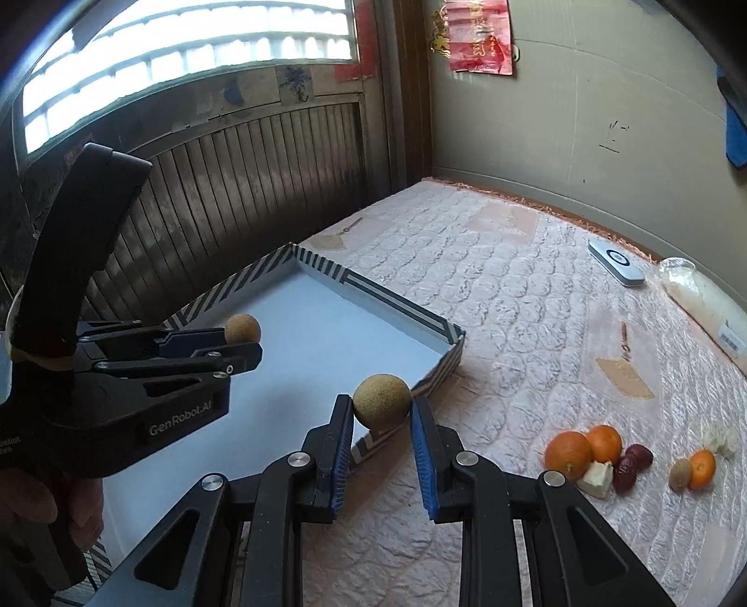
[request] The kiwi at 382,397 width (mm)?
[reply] It's about 23 mm across.
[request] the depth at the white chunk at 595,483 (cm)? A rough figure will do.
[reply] 12 cm.
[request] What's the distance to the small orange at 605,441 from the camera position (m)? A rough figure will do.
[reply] 0.13 m, roughly.
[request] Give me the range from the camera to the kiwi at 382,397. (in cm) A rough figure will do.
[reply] It's roughly 11 cm from the lens.
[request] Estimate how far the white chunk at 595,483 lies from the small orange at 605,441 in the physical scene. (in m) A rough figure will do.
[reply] approx 0.03 m
